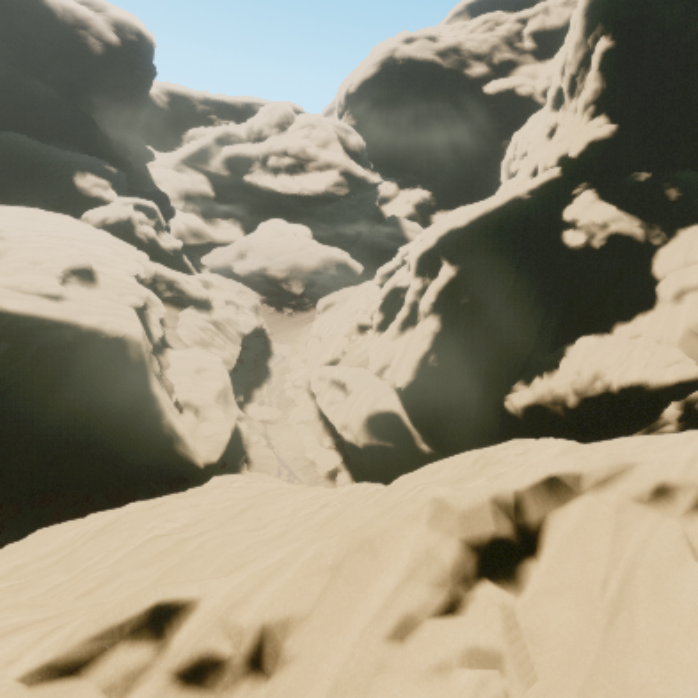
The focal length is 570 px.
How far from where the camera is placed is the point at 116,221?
2042 inches

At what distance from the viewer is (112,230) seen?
171 feet

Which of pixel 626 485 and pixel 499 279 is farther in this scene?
pixel 499 279

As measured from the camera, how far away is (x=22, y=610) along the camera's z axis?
1111 cm

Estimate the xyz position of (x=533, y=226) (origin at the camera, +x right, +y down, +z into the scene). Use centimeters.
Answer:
(1195, -794, 3491)

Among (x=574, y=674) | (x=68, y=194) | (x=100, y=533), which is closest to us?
(x=574, y=674)

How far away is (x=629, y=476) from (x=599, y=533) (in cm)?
116

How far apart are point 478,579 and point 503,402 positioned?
24.7 metres

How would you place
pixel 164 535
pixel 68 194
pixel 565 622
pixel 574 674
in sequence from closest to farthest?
pixel 574 674 → pixel 565 622 → pixel 164 535 → pixel 68 194

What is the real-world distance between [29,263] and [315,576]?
105 feet

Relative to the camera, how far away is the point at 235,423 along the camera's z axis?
37884mm

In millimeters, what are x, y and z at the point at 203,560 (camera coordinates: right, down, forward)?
(-2740, 3976, 12018)

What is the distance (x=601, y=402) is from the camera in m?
27.9

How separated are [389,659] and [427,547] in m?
1.39

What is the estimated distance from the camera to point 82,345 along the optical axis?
31108 mm

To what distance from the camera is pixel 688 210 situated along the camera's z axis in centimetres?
3217

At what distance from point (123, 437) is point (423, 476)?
929 inches

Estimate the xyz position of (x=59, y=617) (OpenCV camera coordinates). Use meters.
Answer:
(-4.52, 4.14, 10.21)

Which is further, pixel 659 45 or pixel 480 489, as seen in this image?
pixel 659 45

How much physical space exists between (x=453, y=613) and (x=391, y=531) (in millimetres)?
1312

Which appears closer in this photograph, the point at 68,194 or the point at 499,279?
the point at 499,279

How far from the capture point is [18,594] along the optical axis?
13210 millimetres

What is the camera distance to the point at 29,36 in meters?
67.2
